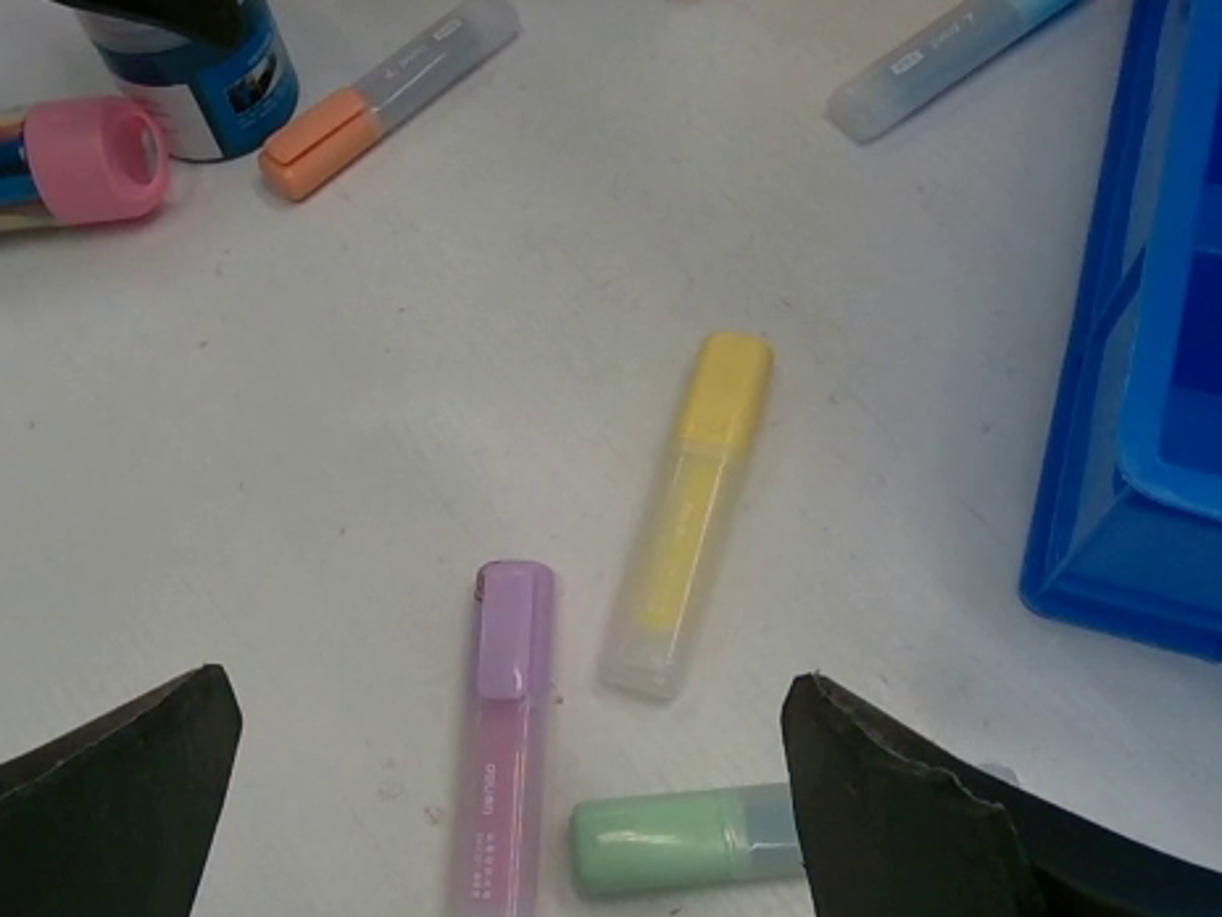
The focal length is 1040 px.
[request] Does the yellow highlighter at (683, 501) measure under 0.9 centimeters across? Answer yes or no.
[reply] No.
[request] To get to the purple highlighter at (504, 768), does the yellow highlighter at (683, 501) need to travel up or down in the frame?
[reply] down
